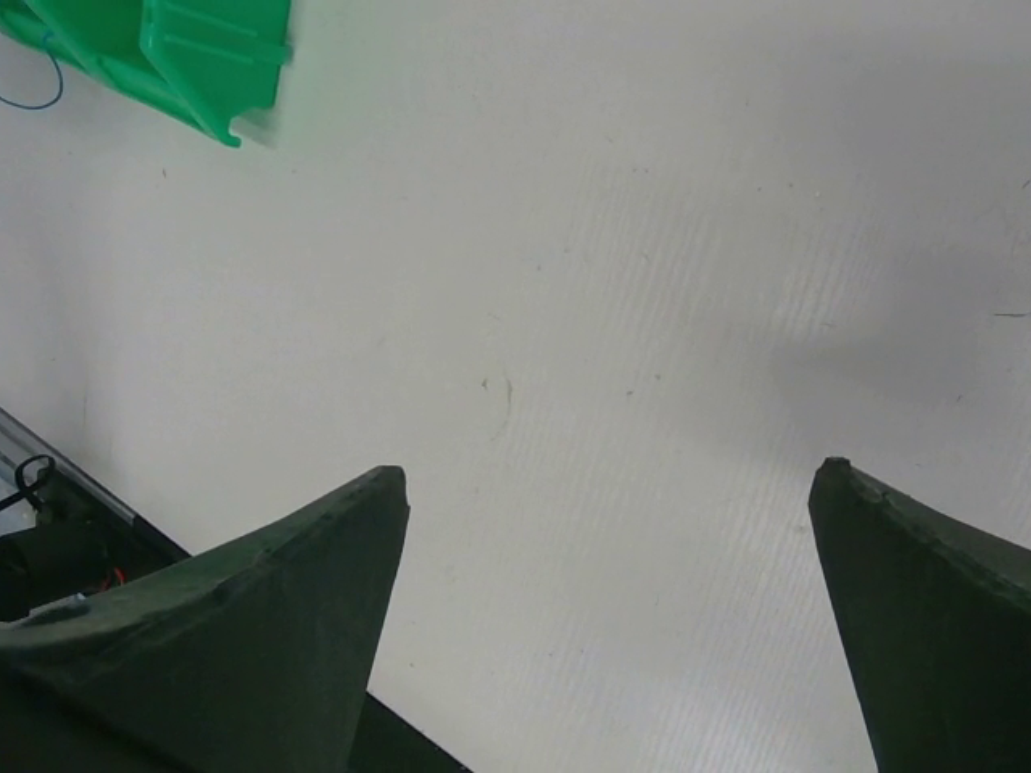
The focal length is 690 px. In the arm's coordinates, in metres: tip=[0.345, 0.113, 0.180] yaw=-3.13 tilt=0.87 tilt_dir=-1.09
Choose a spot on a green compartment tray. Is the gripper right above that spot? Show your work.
Green compartment tray: at (189, 55)
Spot straight below the gripper: (788, 383)
Gap right in the picture ≈ -0.305 m
Gap up in the picture ≈ 0.165 m
Picture right, in the arm's axes = (cos(yaw), sin(yaw)) = (cos(-3.13), sin(-3.13)) = (-1.000, -0.012)
Picture up, in the arm's axes = (-sin(yaw), cos(yaw)) = (0.012, -1.000)
Move = gap right · picture right + gap up · picture up = -0.305 · (-1.000, -0.012) + 0.165 · (0.012, -1.000) = (0.307, -0.161) m
Goal = tip + move = (0.345, 0.113) + (0.307, -0.161) = (0.652, -0.048) m
Distance to move = √(0.307² + (-0.161)²) = 0.347 m
Lined up (within 0.02 m)? 0.347 ≥ 0.02, so no
